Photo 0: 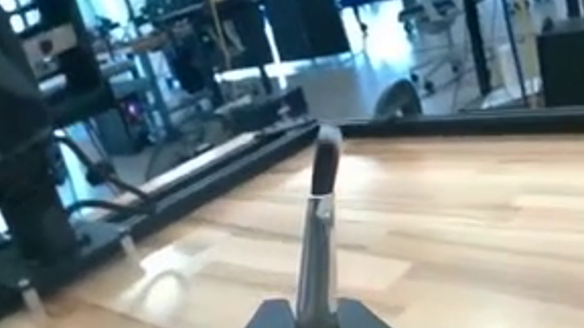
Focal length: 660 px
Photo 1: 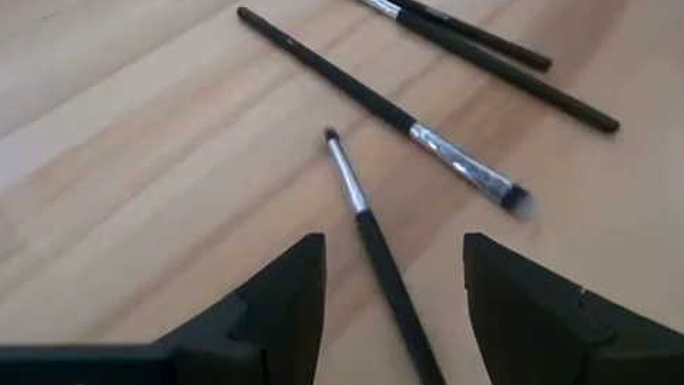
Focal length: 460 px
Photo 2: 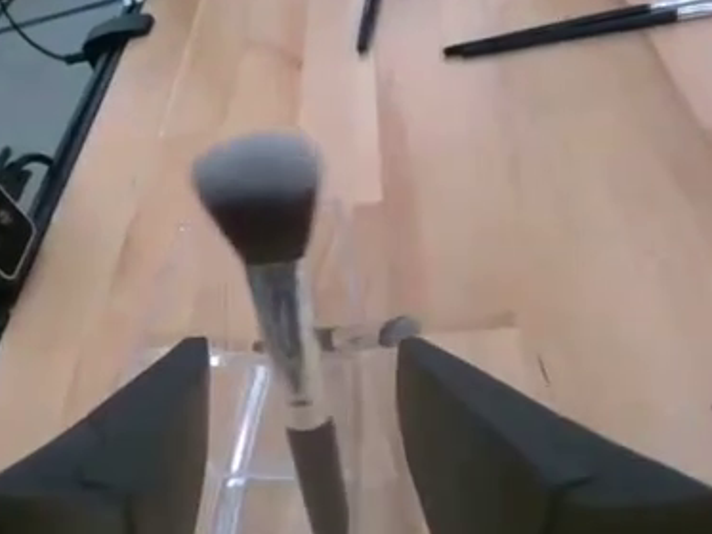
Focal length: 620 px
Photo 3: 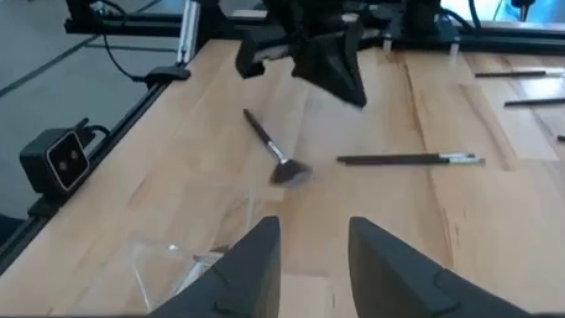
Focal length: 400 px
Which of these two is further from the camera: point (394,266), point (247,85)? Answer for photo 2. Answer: Point (247,85) sits farther back.
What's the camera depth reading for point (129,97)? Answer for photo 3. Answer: I'd say 2.32 m.
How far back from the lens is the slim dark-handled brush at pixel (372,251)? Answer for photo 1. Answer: About 0.14 m from the camera.
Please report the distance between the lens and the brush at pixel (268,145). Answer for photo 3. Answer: The camera is 0.43 m from the brush at pixel (268,145).
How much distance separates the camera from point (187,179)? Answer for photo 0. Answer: 0.77 m, roughly.
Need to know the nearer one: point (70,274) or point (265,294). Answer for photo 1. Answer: Should be point (265,294).
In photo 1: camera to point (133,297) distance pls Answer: Looks like 0.14 m.
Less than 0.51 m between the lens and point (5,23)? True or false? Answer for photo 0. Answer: True
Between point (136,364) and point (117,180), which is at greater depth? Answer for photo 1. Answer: Point (117,180), by depth.
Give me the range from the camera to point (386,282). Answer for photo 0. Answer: 0.44 m from the camera.
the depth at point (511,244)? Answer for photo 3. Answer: It's roughly 0.32 m from the lens.
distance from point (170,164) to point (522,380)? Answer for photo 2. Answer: ~0.23 m
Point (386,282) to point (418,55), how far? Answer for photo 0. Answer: Straight line: 4.24 m.
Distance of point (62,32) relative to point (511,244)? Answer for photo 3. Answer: roughly 3.71 m
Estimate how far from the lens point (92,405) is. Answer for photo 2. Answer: About 0.25 m from the camera.
